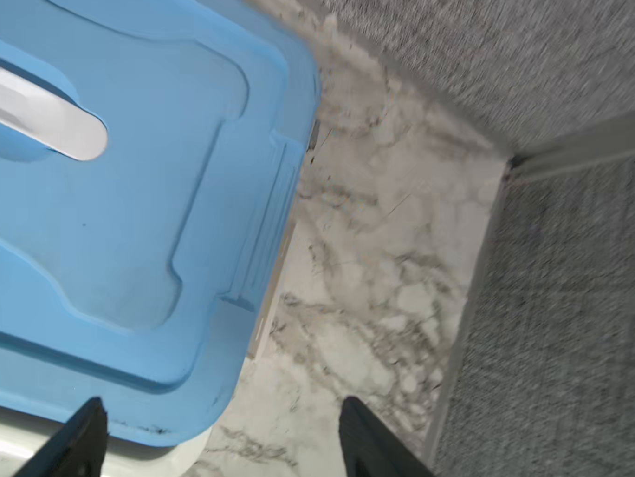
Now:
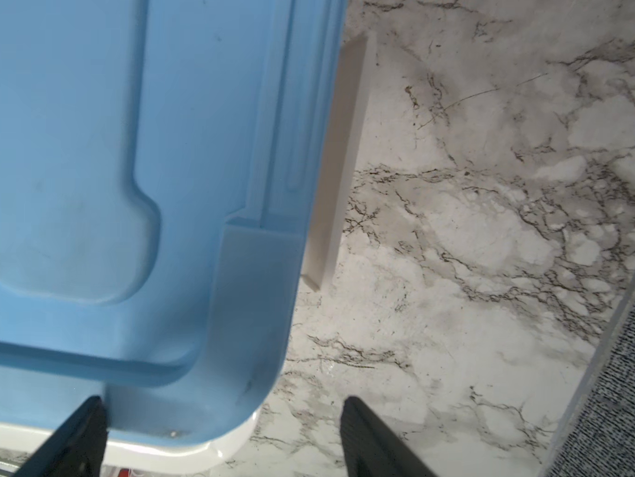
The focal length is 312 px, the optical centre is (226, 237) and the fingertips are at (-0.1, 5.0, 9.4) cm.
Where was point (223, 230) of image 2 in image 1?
[216, 302]
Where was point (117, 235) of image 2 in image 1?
[154, 292]
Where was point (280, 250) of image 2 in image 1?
[245, 320]
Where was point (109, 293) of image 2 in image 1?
[139, 326]
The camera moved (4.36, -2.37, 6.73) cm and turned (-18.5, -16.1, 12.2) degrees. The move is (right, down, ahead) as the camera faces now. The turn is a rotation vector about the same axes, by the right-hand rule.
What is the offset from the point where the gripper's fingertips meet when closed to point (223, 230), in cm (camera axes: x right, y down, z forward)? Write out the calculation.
Match in image 1: (216, 302)
Lens distortion: small
Without the rotation = (216, 302) rotated by (18.5, 16.1, -12.2) degrees = (308, 192)
Parallax in x = 308 − 223 = 85 px
Pixels from centre = 308 − 226 = 82 px
Depth = (focal length × move right − pixels from centre × move ahead) ÷ parallax = (312 × 4.36 − 82 × 6.73) ÷ 85 = (1360.32 − 551.86) ÷ 85 = 808.46 ÷ 85 = 9.5 cm
Right of the camera = (x − centre x) × depth ÷ focal length = (223 − 226) × 9.5 ÷ 312 = -0.1 cm
Down from the camera = (y − centre y) × depth ÷ focal length = (230 − 237) × 9.5 ÷ 312 = -0.2 cm
From the fingertips = (right, down, depth) − fingertips = (-0.1, -0.2, 9.5) − (-0.1, 5.0, 9.4) = (0.0, -5.2, 0.1) cm
Would closing now pinch that exact spot? no
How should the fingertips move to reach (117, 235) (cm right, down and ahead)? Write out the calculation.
Match in image 1: (154, 292)
Lens distortion: small
Without the rotation = (154, 292) rotated by (18.5, 16.1, -12.2) degrees = (245, 195)
Parallax in x = 245 − 117 = 128 px
Pixels from centre = 245 − 226 = 19 px
Depth = (focal length × move right − pixels from centre × move ahead) ÷ parallax = (312 × 4.36 − 19 × 6.73) ÷ 128 = (1360.32 − 127.87) ÷ 128 = 1232.45 ÷ 128 = 9.6 cm
Right of the camera = (x − centre x) × depth ÷ focal length = (117 − 226) × 9.6 ÷ 312 = -3.4 cm
Down from the camera = (y − centre y) × depth ÷ focal length = (235 − 237) × 9.6 ÷ 312 = -0.1 cm
From the fingertips = (right, down, depth) − fingertips = (-3.4, -0.1, 9.6) − (-0.1, 5.0, 9.4) = (-3.3, -5.1, 0.2) cm
Would closing now pinch that exact spot? no
